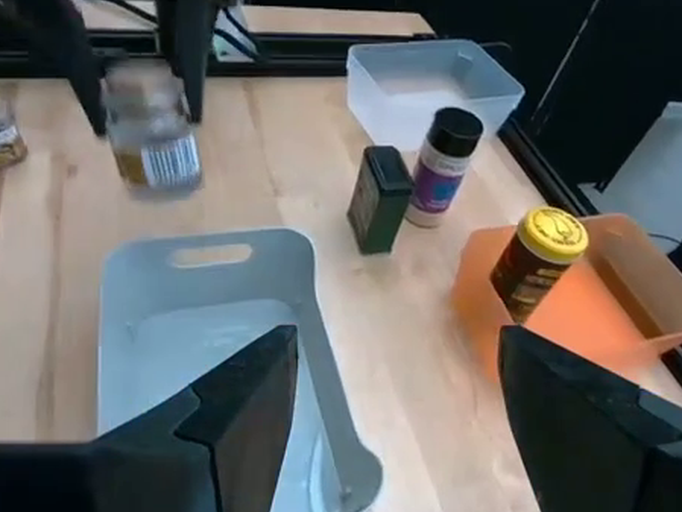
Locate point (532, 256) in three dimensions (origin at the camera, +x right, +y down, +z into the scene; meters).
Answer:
(0.140, 0.000, 0.355)

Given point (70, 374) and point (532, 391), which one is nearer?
point (532, 391)

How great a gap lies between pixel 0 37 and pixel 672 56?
1831 millimetres

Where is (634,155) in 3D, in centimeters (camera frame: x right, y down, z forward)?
(137.1, -46.9, 225.3)

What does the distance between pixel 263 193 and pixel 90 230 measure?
0.512 feet

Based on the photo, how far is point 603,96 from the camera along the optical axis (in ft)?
5.353

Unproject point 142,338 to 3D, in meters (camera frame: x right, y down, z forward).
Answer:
(-0.145, 0.060, 0.361)

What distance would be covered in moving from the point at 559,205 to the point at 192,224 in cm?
38.6

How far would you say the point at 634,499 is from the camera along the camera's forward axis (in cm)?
6.1

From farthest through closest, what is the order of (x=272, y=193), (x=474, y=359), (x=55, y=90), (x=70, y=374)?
1. (x=55, y=90)
2. (x=272, y=193)
3. (x=474, y=359)
4. (x=70, y=374)

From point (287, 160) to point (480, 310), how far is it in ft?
0.838

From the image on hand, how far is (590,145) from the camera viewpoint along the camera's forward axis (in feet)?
5.917

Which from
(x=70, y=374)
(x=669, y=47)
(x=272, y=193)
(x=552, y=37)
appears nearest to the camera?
(x=70, y=374)

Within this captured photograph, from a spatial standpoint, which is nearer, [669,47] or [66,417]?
[66,417]

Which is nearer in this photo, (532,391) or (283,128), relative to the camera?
(532,391)

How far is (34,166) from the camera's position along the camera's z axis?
453 mm

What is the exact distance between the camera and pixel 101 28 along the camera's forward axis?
0.603m

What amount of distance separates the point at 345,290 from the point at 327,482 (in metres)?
0.158

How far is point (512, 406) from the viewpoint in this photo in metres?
0.095

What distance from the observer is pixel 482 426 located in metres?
0.367

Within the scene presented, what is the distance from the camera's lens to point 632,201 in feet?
6.635

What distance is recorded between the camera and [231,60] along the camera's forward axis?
589 millimetres

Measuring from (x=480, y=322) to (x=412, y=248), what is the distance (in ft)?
0.347
